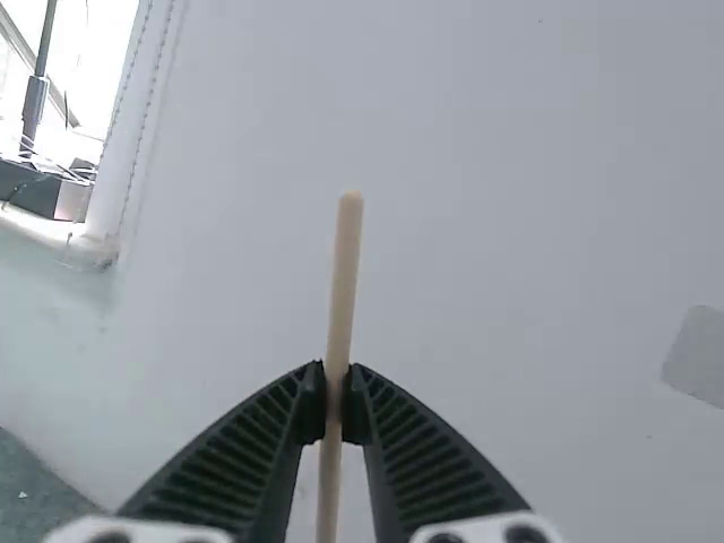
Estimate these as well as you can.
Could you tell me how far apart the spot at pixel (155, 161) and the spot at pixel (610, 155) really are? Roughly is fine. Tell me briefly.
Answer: The distance is about 438 millimeters.
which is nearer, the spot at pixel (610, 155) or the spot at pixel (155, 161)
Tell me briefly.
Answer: That's the spot at pixel (610, 155).
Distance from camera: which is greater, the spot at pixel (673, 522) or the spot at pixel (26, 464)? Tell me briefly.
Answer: the spot at pixel (26, 464)
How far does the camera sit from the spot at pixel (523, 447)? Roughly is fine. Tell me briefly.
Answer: Somewhere near 411 millimeters.
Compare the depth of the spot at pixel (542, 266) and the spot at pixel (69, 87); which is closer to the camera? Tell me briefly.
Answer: The spot at pixel (542, 266), by the look of it.
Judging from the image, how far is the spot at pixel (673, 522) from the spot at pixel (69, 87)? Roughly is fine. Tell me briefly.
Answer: Close to 815 millimeters.
